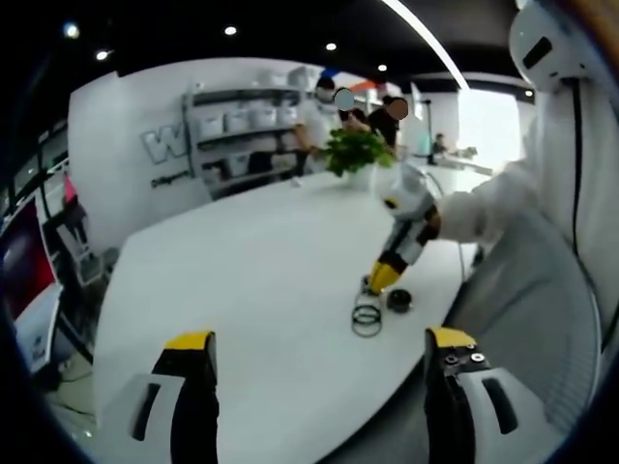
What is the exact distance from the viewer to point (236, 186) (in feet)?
8.210

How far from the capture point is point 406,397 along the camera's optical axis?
170 millimetres

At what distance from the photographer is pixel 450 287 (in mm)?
312

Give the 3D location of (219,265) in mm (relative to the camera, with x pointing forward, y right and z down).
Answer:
(468, -241, 74)

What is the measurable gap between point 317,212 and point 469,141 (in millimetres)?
4913

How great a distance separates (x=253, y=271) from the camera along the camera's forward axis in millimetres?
433

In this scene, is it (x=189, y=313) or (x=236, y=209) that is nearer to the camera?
(x=189, y=313)

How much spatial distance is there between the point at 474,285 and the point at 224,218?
0.844 meters

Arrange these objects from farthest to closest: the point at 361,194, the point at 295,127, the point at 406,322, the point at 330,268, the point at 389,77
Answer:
1. the point at 389,77
2. the point at 295,127
3. the point at 361,194
4. the point at 330,268
5. the point at 406,322

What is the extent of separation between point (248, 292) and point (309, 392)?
23.1cm

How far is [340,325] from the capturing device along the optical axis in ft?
0.930

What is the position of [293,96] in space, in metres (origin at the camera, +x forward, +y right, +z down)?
(2.417, -0.314, -1.985)

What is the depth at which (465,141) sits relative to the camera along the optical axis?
3.465 meters

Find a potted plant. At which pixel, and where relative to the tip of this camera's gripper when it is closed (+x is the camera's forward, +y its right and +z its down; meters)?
[354, 152], offset (0.742, 0.171, -0.434)

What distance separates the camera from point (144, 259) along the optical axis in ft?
1.742

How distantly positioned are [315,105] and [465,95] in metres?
4.402

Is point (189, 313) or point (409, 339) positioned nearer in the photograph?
point (409, 339)

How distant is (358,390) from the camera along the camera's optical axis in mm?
187
